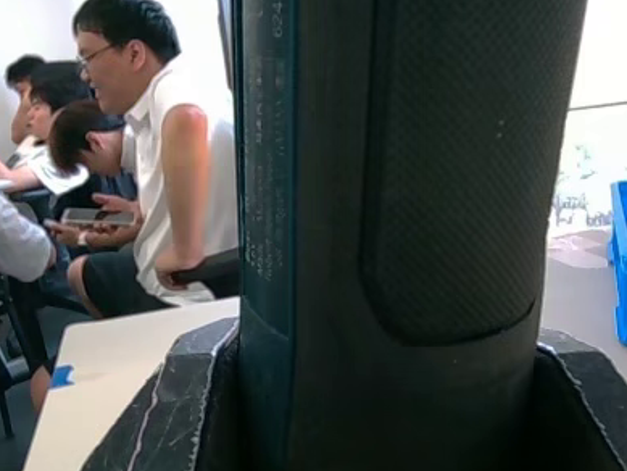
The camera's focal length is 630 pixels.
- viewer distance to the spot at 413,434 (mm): 66
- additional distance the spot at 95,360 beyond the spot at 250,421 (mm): 520
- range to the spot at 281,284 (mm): 64
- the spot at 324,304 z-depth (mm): 62
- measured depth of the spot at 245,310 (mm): 72
